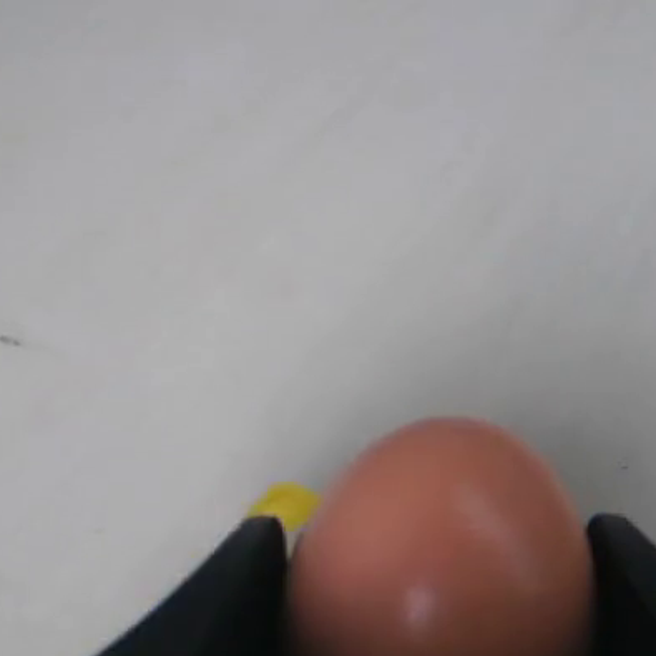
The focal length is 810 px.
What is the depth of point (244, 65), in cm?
38.9
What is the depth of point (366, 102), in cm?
38.1
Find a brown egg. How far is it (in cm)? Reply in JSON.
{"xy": [439, 588], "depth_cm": 9.4}
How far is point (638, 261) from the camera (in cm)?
32.7
